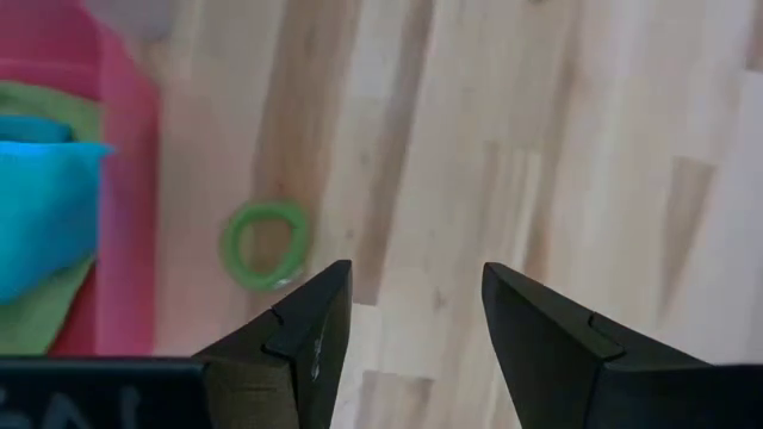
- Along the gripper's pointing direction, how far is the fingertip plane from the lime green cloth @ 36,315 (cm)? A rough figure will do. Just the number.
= 7
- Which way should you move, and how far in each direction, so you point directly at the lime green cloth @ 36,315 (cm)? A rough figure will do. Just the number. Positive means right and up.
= [-19, -6]
